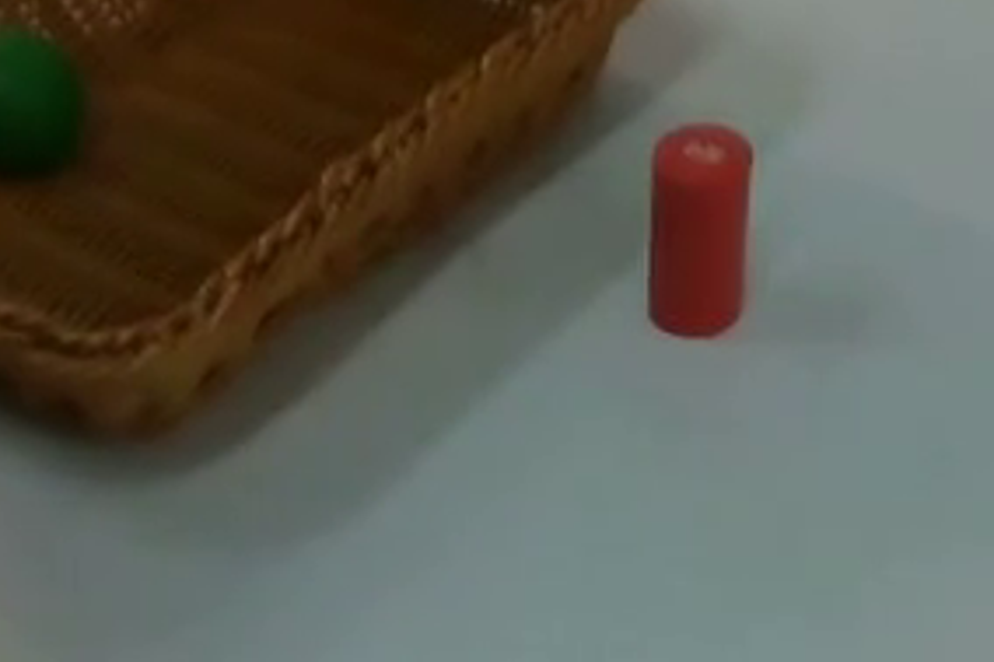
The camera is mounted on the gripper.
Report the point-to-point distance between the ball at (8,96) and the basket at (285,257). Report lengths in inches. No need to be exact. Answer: 6
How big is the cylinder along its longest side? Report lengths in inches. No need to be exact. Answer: 3
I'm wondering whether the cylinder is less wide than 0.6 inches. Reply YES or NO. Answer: NO.
